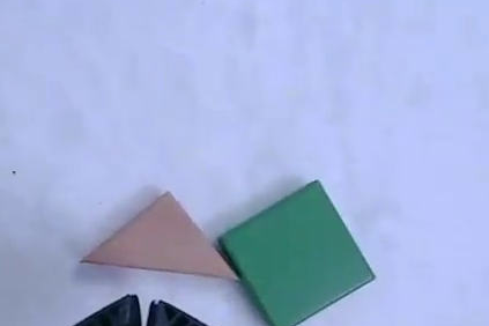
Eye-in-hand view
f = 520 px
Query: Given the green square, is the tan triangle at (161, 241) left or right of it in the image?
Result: left
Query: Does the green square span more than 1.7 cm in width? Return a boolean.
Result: true
